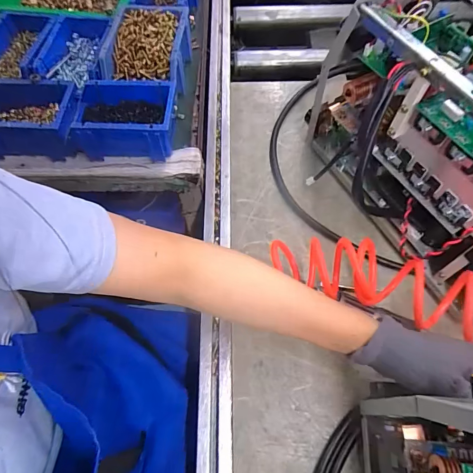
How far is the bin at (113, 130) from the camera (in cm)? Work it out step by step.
Opposite edges: (72, 122), (173, 121)
Actual span ≈ 15.6 cm
Span in pixels = √((173 − 72)² + (122 − 121)²) = 101 px
Focal length ≈ 360 px
Depth = focal length × actual span ÷ span in pixels = 360 × 15.6 ÷ 101 = 55.6 cm
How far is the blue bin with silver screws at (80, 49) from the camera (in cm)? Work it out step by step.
Opposite edges: (92, 17), (78, 87)
Actual span ≈ 12.1 cm
Span in pixels = √((92 − 78)² + (87 − 17)²) = 71 px
Depth = focal length × actual span ÷ span in pixels = 360 × 12.1 ÷ 71 = 61.4 cm
